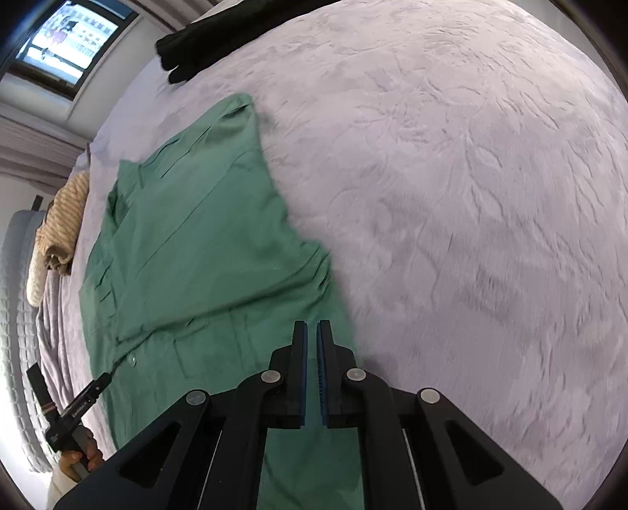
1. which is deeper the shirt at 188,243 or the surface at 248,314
the shirt at 188,243
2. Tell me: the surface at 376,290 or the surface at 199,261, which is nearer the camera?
the surface at 376,290
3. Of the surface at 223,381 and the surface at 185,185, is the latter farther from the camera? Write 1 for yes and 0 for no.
1
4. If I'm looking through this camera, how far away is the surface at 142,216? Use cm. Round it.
about 24 centimetres
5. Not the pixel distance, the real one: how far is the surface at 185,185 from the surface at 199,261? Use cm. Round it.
about 9 centimetres
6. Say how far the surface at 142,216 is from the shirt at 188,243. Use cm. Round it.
about 12 centimetres
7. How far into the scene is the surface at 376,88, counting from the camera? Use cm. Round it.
about 14 centimetres
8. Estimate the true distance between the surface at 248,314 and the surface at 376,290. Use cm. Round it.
about 9 centimetres
